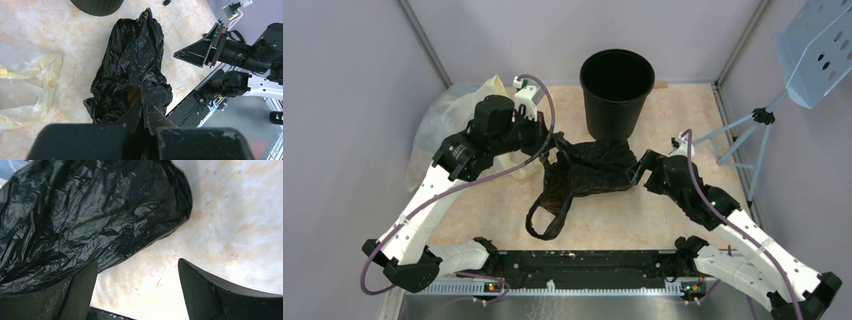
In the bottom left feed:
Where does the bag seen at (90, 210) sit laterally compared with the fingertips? Left: 0.063 metres
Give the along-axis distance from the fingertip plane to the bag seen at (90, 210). 0.073 metres
